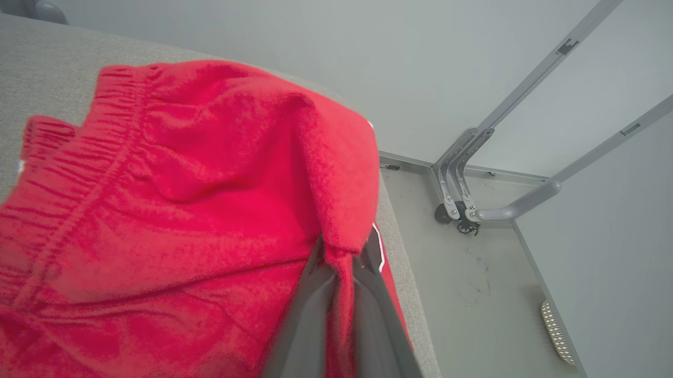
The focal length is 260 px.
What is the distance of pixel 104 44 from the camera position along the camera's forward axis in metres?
0.235

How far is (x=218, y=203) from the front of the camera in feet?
0.498

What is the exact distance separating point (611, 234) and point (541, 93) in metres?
0.392

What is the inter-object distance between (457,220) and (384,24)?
0.606 metres

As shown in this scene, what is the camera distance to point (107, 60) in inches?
8.69

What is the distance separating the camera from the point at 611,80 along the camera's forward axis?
64.0cm

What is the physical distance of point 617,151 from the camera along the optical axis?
20.88 inches

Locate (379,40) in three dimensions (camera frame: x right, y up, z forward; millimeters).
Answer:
(95, 353, 539)

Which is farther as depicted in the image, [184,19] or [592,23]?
[592,23]

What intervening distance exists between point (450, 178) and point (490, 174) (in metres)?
0.238

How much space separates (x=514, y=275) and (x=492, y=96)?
0.548 m

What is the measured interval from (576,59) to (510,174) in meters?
0.472

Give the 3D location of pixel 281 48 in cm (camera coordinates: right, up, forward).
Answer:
(-11.0, 33.1, 53.3)

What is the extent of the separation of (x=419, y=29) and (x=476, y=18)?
0.387 feet

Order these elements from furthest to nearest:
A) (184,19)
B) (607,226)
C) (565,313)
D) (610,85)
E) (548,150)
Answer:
(548,150) → (610,85) → (565,313) → (607,226) → (184,19)

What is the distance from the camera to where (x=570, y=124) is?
773 mm

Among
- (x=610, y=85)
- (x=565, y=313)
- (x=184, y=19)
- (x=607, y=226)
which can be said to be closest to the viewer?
(x=184, y=19)

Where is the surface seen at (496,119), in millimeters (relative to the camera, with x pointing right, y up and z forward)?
(451, 245, 710)

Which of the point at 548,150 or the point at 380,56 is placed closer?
the point at 380,56

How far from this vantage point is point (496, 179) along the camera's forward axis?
1027mm

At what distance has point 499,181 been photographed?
1032 mm

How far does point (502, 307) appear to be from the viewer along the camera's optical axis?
717mm

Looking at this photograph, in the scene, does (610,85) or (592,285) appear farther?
(610,85)
